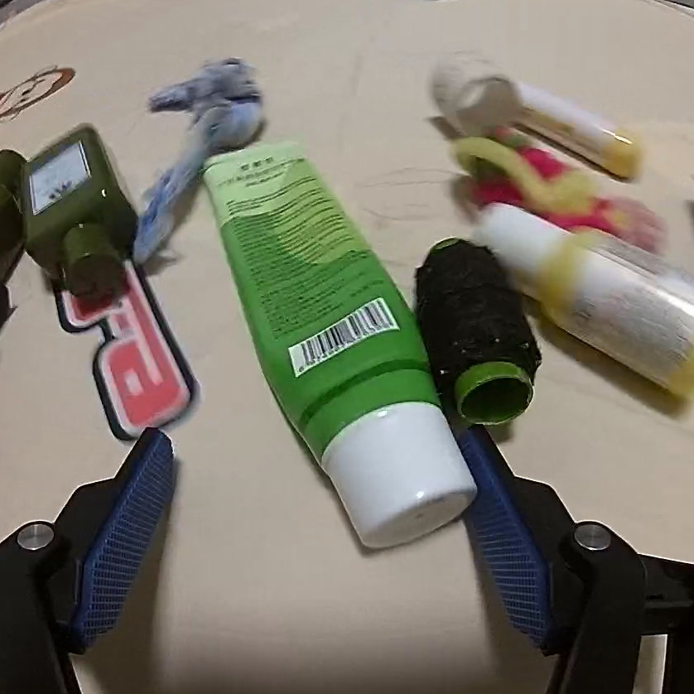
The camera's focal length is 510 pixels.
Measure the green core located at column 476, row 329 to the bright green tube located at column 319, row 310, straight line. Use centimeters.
4.1 centimeters

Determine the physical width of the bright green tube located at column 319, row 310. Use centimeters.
4.1 centimeters

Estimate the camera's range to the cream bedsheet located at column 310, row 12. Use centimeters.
33.5 centimeters

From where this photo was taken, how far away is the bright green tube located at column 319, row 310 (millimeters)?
132 millimeters

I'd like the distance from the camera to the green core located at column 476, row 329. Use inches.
4.4 inches

